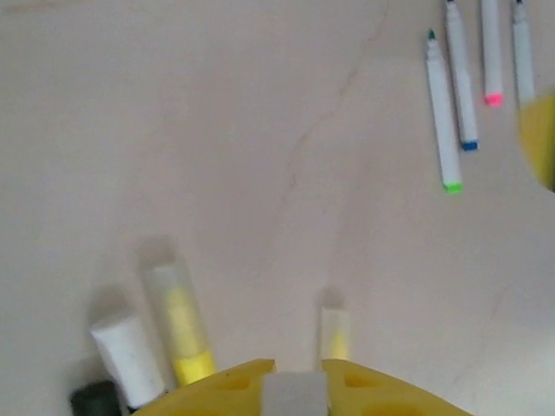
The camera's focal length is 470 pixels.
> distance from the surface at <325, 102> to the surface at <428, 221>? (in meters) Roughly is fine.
They're about 0.09 meters apart.
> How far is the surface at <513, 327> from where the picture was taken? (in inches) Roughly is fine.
About 11 inches.
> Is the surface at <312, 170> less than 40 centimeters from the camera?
yes
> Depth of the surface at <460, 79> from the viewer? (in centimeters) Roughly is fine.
It's 26 centimeters away.
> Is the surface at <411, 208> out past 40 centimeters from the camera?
no
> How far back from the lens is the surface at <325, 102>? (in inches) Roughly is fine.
The surface at <325, 102> sits about 9 inches away.
